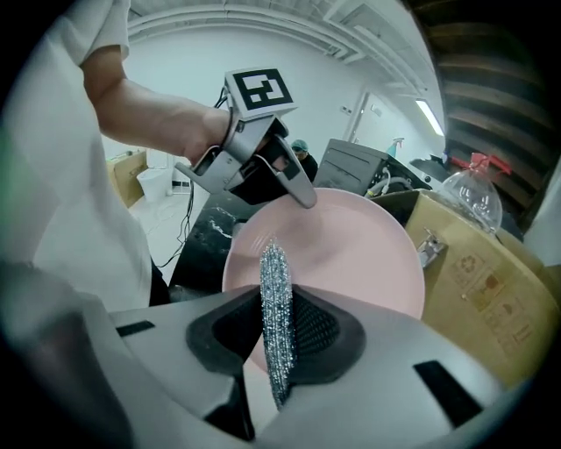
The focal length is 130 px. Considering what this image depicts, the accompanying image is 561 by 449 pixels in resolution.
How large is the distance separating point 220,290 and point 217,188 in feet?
0.50

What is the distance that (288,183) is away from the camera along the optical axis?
158mm

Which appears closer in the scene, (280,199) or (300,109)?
(280,199)

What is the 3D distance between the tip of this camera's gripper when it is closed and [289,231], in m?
0.10

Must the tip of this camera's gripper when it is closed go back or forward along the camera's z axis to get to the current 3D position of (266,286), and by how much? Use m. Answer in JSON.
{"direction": "back", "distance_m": 0.022}

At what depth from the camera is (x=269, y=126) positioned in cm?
11.3

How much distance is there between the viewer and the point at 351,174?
64.1 centimetres

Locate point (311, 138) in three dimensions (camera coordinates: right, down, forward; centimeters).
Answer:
(48.8, -132.8, 191.7)

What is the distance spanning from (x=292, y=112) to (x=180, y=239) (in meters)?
2.23

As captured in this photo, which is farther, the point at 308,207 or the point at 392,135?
the point at 392,135

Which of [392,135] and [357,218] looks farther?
[392,135]

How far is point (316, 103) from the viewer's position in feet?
5.17

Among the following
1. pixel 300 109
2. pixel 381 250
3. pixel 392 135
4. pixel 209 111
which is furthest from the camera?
pixel 392 135

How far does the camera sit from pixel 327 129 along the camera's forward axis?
183.8 centimetres

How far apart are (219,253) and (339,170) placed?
0.78 meters

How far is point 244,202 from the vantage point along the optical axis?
1.280 ft

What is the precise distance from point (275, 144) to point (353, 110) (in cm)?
260.7

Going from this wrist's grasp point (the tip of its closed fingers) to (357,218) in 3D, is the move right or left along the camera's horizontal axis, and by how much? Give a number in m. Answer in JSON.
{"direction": "right", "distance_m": 0.123}

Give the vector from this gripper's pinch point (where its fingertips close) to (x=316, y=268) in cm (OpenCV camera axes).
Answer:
(5.8, 1.6, 7.4)

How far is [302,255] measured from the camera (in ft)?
0.62

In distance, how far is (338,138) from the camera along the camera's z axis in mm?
1935

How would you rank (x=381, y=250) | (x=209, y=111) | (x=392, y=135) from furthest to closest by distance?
1. (x=392, y=135)
2. (x=381, y=250)
3. (x=209, y=111)

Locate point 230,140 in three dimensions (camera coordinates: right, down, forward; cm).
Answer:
(-4.8, -7.7, 11.1)

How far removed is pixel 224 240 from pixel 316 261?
0.599ft

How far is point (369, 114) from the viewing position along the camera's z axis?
167.4cm

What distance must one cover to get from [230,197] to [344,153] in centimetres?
68.8

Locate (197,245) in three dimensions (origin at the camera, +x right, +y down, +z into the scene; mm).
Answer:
(-160, 48, 226)
